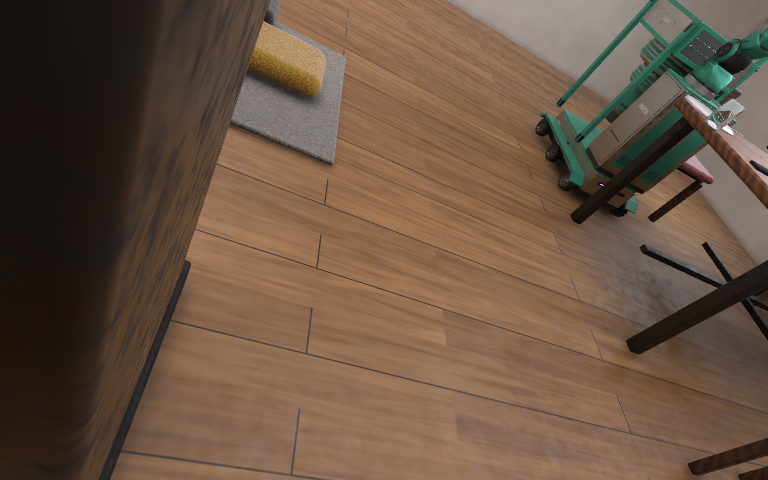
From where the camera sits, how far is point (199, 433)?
2.895 ft

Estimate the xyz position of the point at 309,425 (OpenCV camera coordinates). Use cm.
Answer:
(-16.9, 42.1, 100.1)

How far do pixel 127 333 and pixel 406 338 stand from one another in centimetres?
103.7

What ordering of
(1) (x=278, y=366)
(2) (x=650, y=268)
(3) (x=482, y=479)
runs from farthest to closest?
(2) (x=650, y=268) → (3) (x=482, y=479) → (1) (x=278, y=366)

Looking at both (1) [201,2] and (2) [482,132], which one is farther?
(2) [482,132]

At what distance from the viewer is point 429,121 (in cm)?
231.0

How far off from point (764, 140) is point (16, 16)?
5259mm

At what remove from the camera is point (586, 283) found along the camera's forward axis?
6.712 ft

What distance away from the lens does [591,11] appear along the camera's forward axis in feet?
13.869

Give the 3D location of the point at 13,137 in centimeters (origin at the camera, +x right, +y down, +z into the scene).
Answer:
(-10.2, -2.8, 12.2)

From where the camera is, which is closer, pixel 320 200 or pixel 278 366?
pixel 278 366

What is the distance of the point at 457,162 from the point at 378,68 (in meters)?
0.722

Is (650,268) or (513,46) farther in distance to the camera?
(513,46)

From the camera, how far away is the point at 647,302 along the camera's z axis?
7.324 ft

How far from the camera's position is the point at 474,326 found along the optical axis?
4.862 ft

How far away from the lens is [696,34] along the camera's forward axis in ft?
6.965

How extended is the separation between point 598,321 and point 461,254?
708mm

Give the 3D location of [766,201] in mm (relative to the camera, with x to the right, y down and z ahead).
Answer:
(1327, -134, 1530)

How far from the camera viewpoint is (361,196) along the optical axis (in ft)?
5.332

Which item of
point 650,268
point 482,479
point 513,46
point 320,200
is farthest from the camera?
point 513,46

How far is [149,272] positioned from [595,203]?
7.769 ft

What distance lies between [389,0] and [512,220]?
7.045ft

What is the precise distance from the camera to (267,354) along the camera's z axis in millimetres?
1058
